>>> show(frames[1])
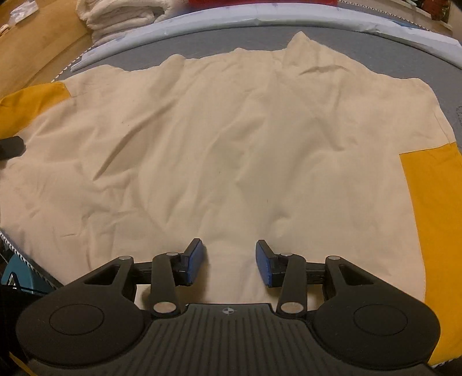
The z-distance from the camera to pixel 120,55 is 23 inches.
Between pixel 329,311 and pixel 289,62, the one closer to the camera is pixel 329,311.
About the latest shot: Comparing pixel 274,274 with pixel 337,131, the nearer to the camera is pixel 274,274.
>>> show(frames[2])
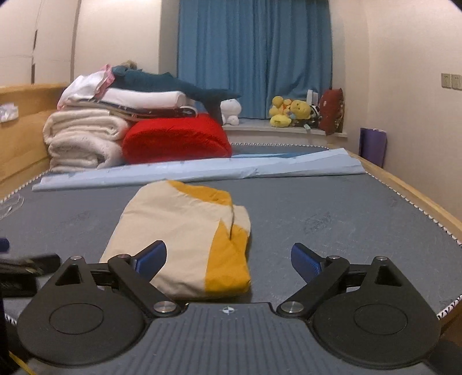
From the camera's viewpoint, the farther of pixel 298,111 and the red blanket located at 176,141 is pixel 298,111.
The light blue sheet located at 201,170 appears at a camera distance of 39 inches.
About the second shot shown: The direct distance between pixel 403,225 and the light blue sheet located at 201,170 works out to 35 inches.
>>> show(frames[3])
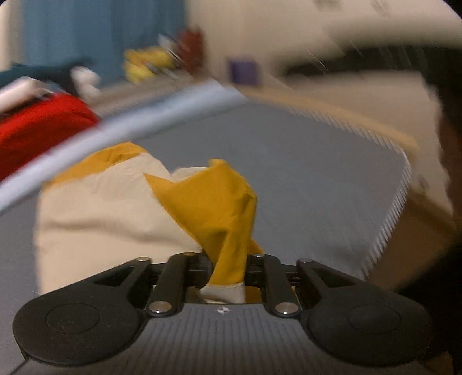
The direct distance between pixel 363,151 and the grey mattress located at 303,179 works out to 12 inches.
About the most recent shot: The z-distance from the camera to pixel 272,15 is 43 inches.
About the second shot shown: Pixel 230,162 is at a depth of 42 inches.
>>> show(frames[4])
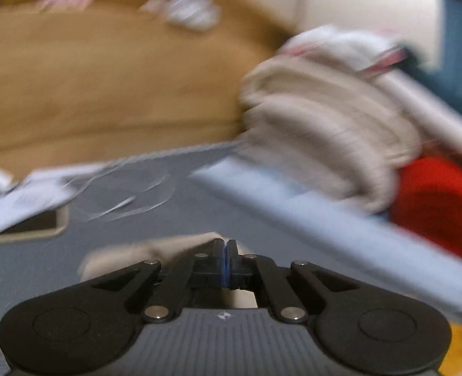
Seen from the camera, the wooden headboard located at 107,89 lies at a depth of 19 inches.
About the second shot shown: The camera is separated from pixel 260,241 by 22 inches.
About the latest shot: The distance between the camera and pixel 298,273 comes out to 3 inches.
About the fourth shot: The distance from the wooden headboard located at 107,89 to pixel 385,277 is 31 inches.
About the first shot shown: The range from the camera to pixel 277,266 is 4 inches.
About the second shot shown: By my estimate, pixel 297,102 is 62 inches from the camera.
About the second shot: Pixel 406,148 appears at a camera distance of 42 inches.
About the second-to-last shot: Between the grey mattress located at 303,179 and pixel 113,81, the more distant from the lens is pixel 113,81.
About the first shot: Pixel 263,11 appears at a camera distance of 21 inches.
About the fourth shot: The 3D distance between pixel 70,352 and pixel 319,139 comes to 28 inches.
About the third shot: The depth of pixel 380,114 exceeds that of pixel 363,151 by 12 inches.
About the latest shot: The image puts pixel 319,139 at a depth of 25 inches.
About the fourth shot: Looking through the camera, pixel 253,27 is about 30 inches away.
